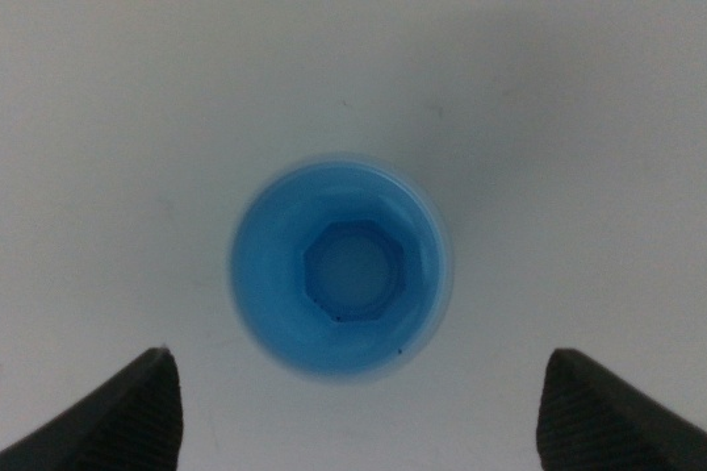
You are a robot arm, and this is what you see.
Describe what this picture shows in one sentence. A round blue cup-like object with an octagon-like shape at its center sits on a plain pale surface, with two dark gripper fingers at the bottom corners of the view.
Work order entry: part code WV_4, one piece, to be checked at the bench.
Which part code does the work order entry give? The part code given is WV_4.
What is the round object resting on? A plain, pale surface
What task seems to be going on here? The gripper seems to be positioned to pick up the round object.
